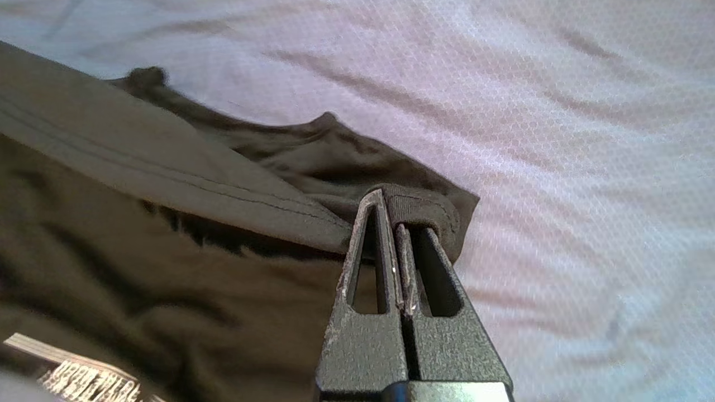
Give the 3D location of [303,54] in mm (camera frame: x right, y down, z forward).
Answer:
(-54, -141, 341)

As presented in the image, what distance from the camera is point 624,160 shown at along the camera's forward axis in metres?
0.315

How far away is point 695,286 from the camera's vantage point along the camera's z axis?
290mm

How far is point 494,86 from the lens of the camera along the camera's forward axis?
339mm

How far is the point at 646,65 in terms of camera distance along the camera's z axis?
0.318 metres

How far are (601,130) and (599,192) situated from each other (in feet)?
0.190

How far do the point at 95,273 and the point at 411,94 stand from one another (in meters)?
0.314

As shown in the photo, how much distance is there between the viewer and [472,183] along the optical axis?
1.065ft

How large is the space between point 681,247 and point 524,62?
20.7 cm

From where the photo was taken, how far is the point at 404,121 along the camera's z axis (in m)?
0.340

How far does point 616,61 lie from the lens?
1.064ft

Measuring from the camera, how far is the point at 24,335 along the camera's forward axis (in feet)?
0.899

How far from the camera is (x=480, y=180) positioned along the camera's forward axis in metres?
0.325

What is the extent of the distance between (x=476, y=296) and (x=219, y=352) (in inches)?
8.36

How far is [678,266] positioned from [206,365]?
1.277ft

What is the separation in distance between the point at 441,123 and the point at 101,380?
0.348 metres

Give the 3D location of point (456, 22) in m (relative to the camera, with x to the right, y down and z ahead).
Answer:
(0.092, -0.172, 0.341)

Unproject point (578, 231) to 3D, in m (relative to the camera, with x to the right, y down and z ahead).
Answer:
(0.189, 0.025, 0.309)
